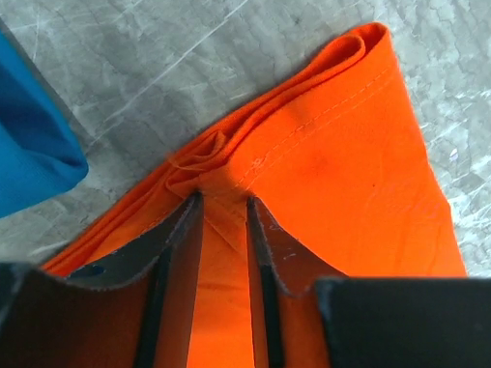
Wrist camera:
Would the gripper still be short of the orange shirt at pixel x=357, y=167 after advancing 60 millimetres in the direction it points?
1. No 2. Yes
1
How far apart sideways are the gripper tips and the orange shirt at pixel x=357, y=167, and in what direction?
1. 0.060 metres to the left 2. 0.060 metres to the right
2
